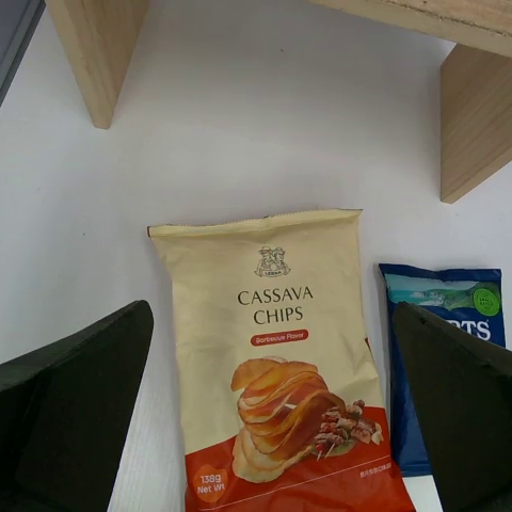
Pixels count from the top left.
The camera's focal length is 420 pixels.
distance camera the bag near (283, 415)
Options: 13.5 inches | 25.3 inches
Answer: 13.5 inches
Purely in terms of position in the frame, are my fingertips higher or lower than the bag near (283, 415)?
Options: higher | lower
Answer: higher
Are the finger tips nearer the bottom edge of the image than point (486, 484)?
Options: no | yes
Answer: no
